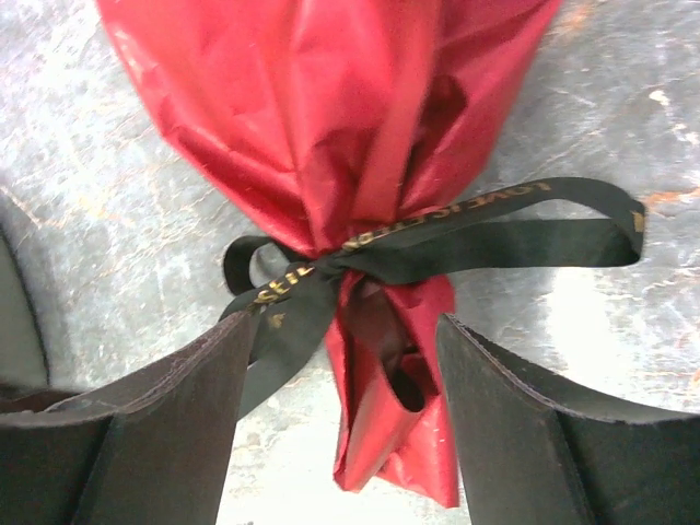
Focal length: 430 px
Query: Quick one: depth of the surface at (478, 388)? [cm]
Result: Somewhere near 10.1 cm.
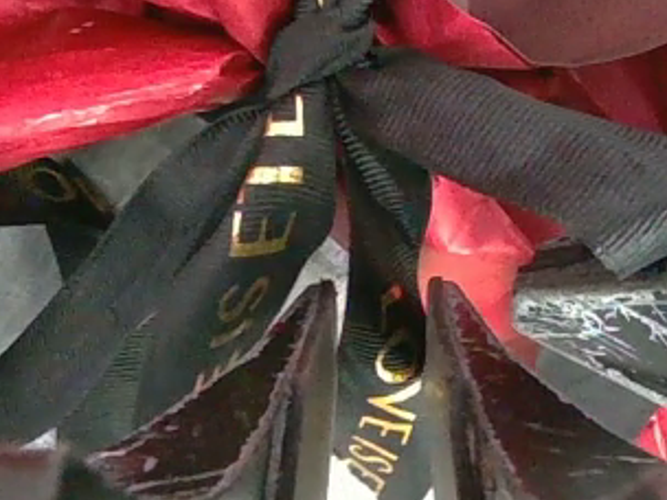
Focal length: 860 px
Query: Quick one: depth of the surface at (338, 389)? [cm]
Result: Somewhere near 14.2 cm.
